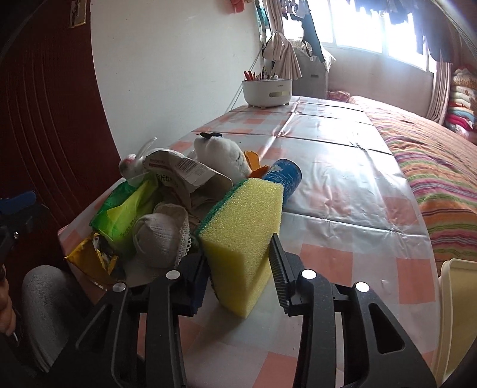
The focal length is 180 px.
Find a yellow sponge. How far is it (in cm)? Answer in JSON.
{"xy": [237, 229], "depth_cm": 8.8}
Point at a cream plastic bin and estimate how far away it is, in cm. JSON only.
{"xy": [264, 93], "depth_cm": 63.3}
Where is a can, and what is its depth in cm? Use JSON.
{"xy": [283, 171], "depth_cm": 21.0}
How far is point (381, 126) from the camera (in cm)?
49.9
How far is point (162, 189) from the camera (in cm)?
24.0
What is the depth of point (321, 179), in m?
0.26
